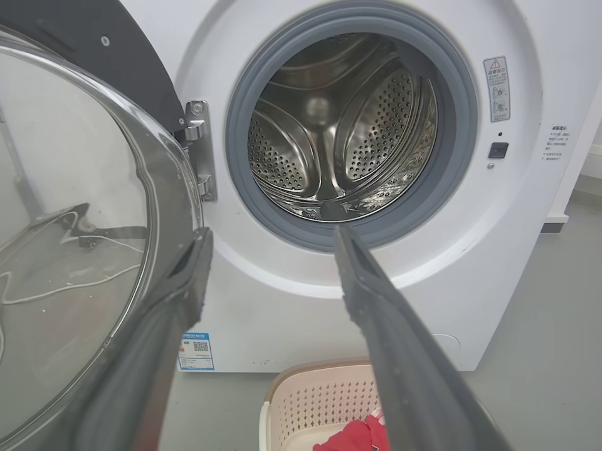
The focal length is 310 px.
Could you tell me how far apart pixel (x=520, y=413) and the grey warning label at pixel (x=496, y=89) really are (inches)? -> about 23.8 inches
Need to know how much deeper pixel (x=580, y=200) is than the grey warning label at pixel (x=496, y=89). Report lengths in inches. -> about 41.9 inches
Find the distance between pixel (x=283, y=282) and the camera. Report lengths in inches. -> about 20.8 inches
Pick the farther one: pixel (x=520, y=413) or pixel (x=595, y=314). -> pixel (x=595, y=314)
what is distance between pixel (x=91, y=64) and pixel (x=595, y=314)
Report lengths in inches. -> about 47.0 inches
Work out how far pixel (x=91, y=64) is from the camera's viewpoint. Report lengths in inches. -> about 9.0 inches
